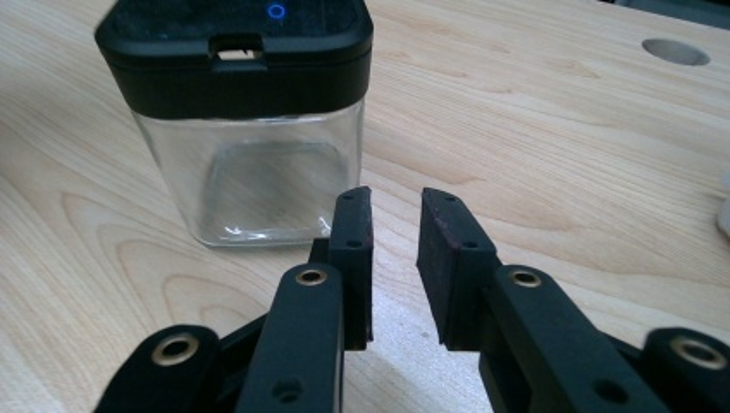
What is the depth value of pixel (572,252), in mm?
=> 162mm
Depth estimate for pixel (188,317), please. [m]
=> 0.13m
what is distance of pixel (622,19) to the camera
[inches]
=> 14in
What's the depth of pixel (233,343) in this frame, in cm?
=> 6cm
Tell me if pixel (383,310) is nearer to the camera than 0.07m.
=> No
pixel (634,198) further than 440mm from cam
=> No
